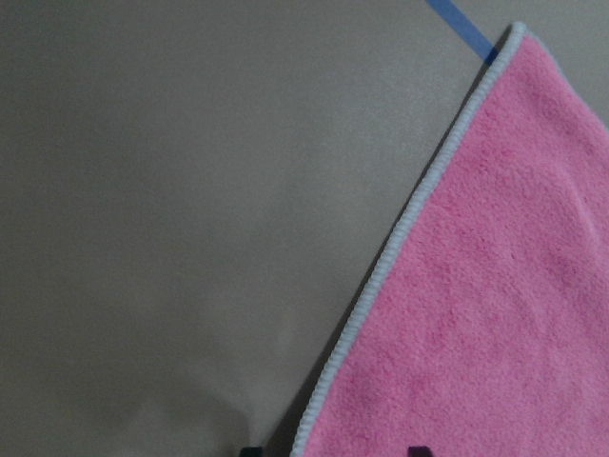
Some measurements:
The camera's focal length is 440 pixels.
Is the point at 5,375 out past 2 in from the camera?
Yes
Of the point at 306,208 and the towel at 495,314, which sits deeper in the scene?
The towel at 495,314 is farther.
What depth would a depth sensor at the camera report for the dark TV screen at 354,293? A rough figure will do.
I can't spot any dark TV screen.
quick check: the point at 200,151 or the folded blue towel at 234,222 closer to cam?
I don't see a folded blue towel.
